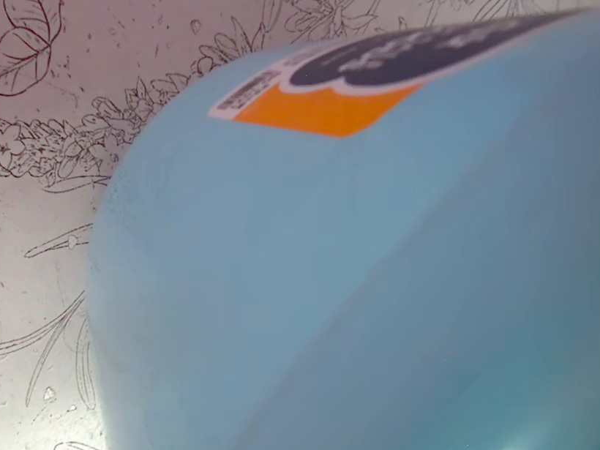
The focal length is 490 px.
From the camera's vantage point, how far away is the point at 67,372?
0.228 metres

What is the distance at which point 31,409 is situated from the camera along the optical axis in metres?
0.221

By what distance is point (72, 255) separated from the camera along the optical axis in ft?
0.744

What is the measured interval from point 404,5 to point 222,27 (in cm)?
10.6

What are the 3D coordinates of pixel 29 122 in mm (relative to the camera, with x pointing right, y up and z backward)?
(-129, 47, -215)

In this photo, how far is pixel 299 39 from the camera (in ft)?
0.905

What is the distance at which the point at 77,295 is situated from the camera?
229 mm

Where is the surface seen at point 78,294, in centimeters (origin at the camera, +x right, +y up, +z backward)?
(-11.1, -3.3, -22.9)

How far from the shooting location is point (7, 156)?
0.692 feet

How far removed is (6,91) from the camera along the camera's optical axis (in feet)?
0.688

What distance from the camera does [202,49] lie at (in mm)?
252

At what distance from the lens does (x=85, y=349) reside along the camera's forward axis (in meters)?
0.232

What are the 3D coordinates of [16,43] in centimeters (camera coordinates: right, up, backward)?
(-13.4, 8.2, -21.1)
